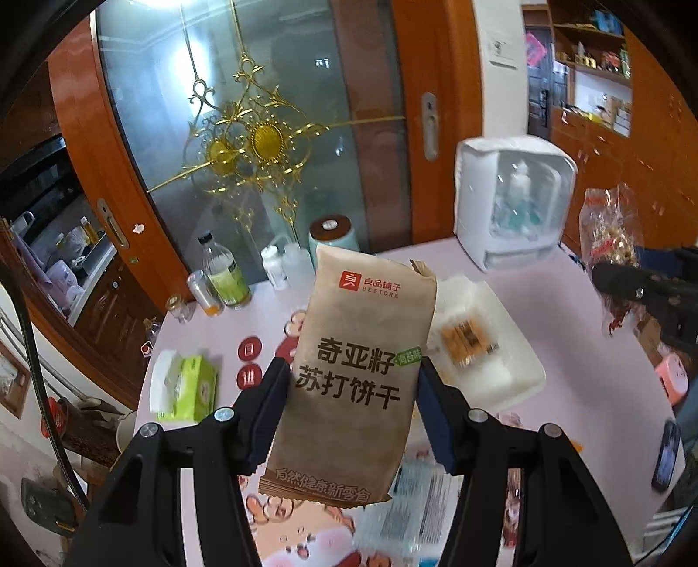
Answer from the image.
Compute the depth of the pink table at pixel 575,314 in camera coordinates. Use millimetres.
437
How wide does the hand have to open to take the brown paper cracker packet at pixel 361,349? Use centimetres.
5.5
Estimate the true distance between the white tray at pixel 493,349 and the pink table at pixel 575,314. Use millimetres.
281
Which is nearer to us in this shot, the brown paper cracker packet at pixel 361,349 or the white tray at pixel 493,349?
brown paper cracker packet
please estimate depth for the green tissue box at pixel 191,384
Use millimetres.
394
